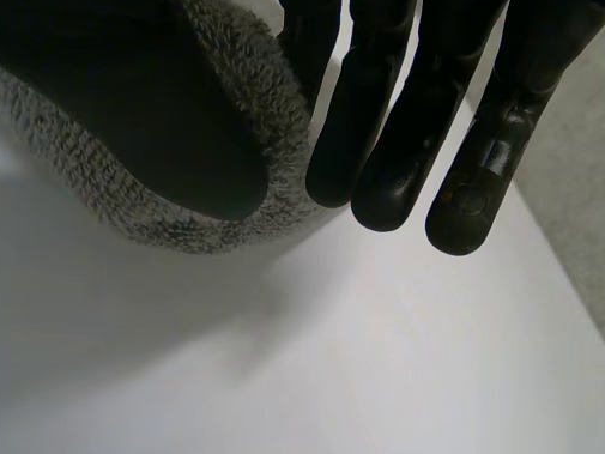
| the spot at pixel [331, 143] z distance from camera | 0.136 meters |
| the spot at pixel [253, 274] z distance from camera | 0.190 meters |
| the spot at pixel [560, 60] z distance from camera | 0.104 meters |
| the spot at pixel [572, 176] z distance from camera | 0.594 meters |
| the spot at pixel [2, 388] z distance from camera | 0.113 meters |
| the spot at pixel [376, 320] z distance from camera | 0.239 meters |
